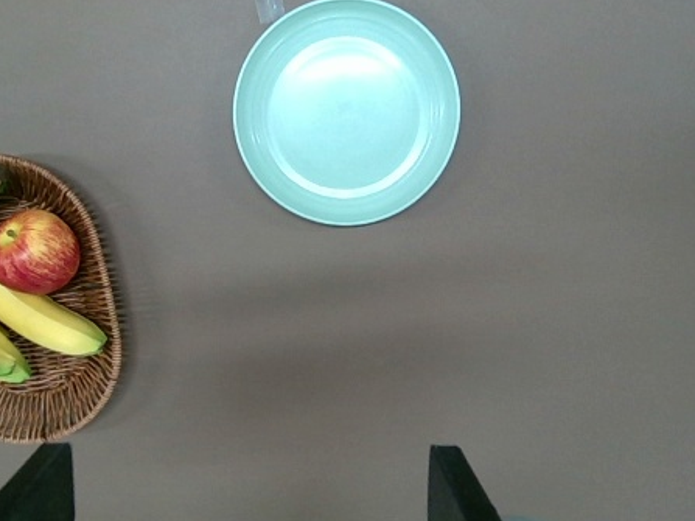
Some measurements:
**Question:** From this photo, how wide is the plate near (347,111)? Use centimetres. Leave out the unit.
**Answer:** 19.8

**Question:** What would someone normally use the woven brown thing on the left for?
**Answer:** It is a basket, normally used for holding or carrying things such as fruit.

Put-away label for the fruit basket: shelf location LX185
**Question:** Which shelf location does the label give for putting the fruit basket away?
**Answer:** The label gives shelf location LX185.

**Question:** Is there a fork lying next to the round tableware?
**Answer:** No, there's no fork.

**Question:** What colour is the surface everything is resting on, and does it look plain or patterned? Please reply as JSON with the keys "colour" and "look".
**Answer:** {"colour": "grey", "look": "plain"}

